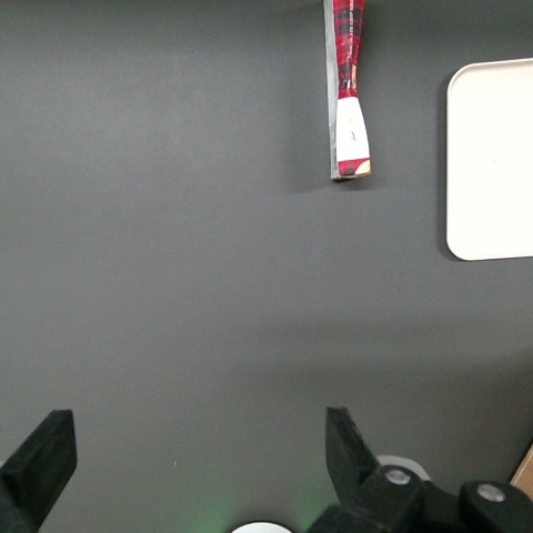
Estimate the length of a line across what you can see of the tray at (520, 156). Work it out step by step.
Physical size ≈ 26.7 cm
Edge pixels: (513, 60), (513, 257)
Size in the image = 257 - 60 = 197 px
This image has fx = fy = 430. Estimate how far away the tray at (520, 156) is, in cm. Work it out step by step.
Depth = focal length * physical size / size in the image = 430 * 26.7 / 197 = 58.3 cm
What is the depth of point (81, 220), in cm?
63.4
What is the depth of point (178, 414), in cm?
67.9
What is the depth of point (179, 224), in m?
0.631
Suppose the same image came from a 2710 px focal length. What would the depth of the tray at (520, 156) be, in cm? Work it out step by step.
Depth = focal length * physical size / size in the image = 2710 * 26.7 / 197 = 367.3 cm
